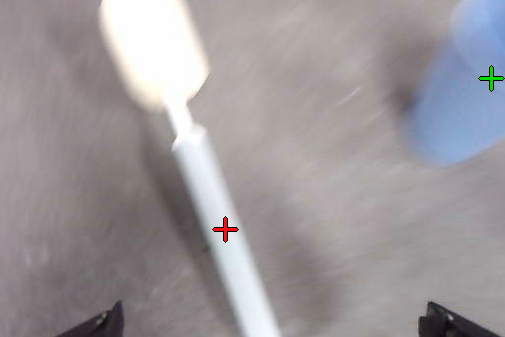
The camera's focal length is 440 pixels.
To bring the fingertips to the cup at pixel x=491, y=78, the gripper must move 0.122 m right, 0.063 m up and 0.149 m forward.
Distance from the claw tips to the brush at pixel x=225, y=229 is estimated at 0.158 m.
